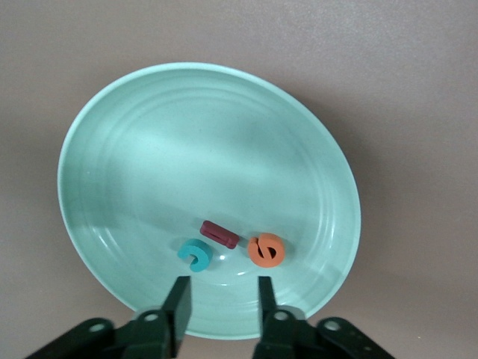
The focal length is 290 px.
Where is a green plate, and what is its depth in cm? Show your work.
Position in the image: (112, 149)
Edges: (65, 138), (352, 261)
Span in the image = √((352 - 65)² + (261 - 138)²) = 312 px
Real span ≈ 19.3 cm
Depth = focal length × real span / span in the image = 290 × 19.3 / 312 = 17.9 cm
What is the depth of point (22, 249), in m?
0.260
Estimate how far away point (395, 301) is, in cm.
21.5
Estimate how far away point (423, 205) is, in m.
0.185
